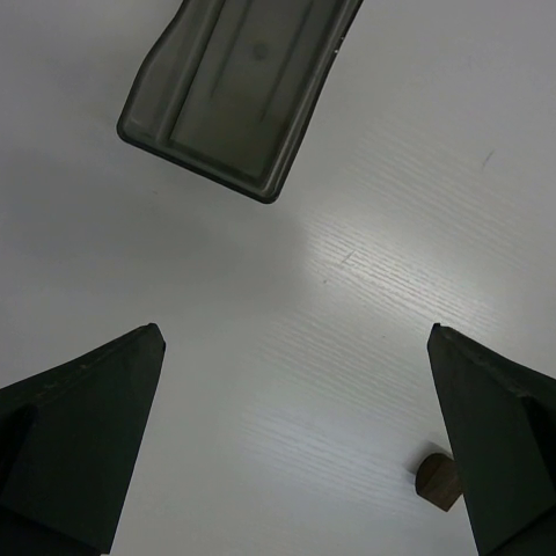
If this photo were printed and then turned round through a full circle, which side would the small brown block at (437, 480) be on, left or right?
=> right
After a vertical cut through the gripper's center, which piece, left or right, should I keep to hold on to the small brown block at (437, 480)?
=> right
